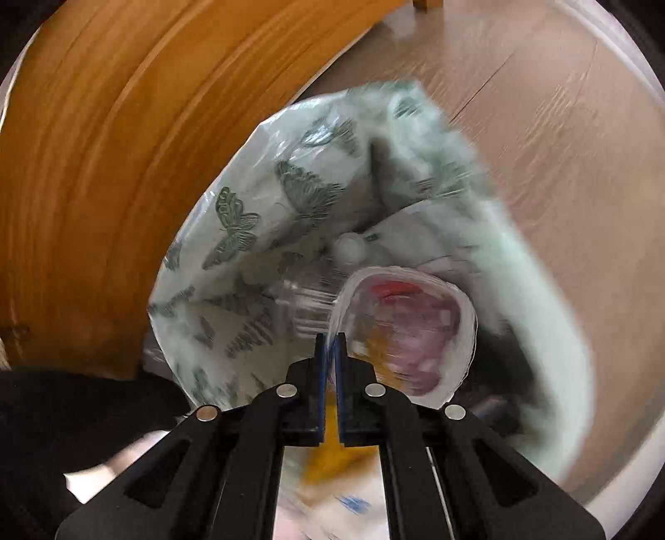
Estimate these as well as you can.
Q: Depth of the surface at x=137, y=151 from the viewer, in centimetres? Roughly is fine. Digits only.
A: 18
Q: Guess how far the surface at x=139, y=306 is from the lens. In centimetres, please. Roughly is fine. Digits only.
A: 34
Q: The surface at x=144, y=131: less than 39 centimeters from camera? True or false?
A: true
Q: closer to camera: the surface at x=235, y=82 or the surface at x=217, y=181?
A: surface at x=217, y=181
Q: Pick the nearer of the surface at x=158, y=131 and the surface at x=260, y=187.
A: surface at x=260, y=187
